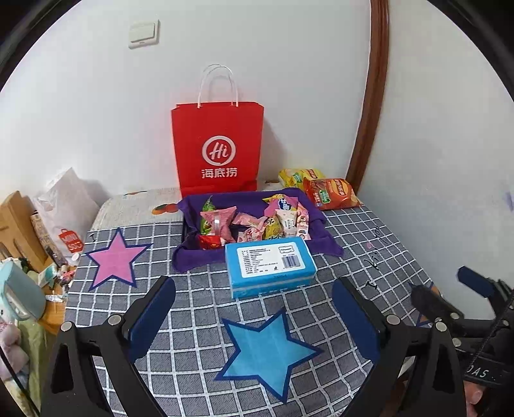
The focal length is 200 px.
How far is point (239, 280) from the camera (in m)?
0.31
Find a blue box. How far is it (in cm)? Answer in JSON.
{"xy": [265, 267], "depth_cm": 33.3}
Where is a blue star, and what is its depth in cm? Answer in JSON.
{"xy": [266, 353], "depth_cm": 26.1}
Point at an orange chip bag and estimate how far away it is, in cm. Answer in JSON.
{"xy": [329, 193], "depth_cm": 56.5}
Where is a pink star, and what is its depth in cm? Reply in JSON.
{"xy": [115, 259], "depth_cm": 36.7}
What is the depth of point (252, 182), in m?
0.57
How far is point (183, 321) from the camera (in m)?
0.29
